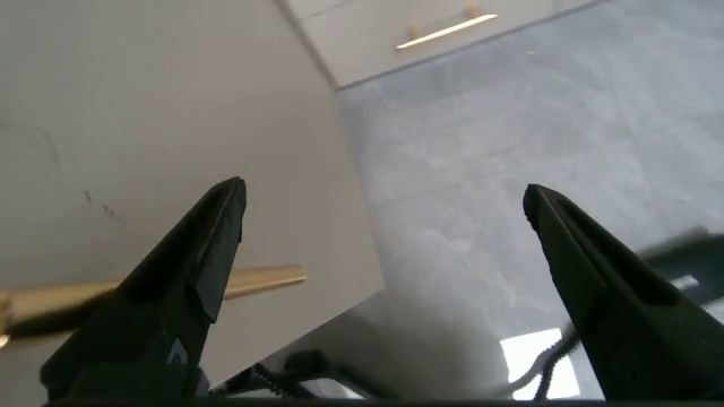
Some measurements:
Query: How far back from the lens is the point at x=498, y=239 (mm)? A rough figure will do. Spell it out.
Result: Six hundred eighty-eight millimetres
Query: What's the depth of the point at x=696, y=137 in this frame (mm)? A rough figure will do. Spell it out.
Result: Six hundred thirty-eight millimetres
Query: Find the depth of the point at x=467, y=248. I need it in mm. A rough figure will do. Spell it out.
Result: Seven hundred millimetres
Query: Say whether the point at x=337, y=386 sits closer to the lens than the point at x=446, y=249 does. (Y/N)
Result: Y
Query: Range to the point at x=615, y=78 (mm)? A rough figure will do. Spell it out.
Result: Six hundred eighty-seven millimetres
